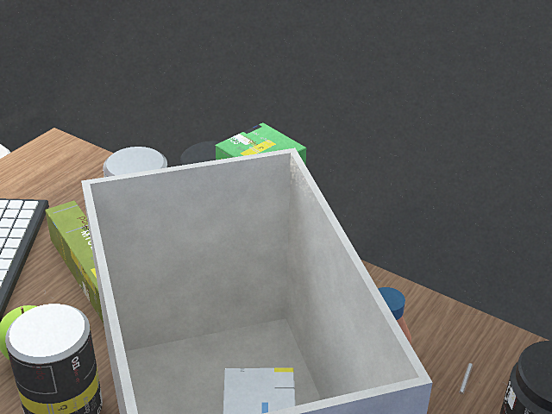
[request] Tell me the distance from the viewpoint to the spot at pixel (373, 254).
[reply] 2.21 m
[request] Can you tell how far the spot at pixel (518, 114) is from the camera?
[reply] 2.81 m
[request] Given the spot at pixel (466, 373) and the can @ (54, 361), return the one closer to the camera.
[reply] the can @ (54, 361)
